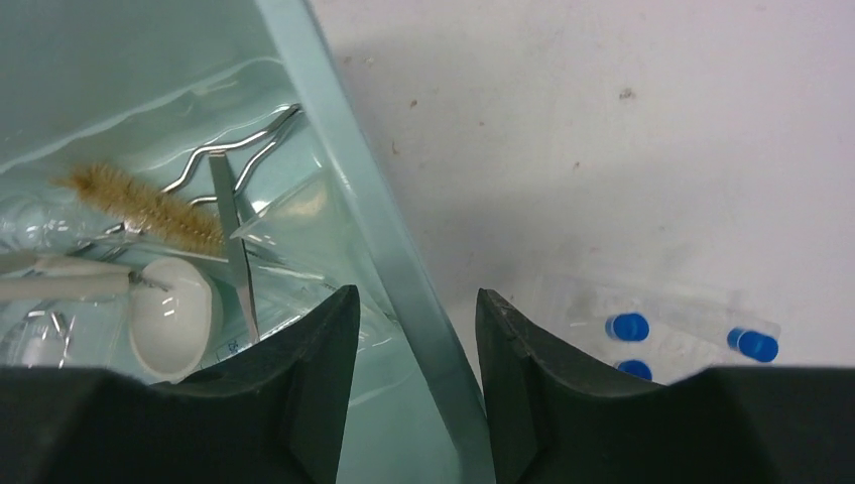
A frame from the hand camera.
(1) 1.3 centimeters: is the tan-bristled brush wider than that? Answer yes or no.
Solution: yes
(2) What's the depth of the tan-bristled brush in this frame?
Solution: approx. 25.3 centimeters
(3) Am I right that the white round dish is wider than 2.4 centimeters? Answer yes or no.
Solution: yes
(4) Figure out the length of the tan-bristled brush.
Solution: approx. 9.4 centimeters
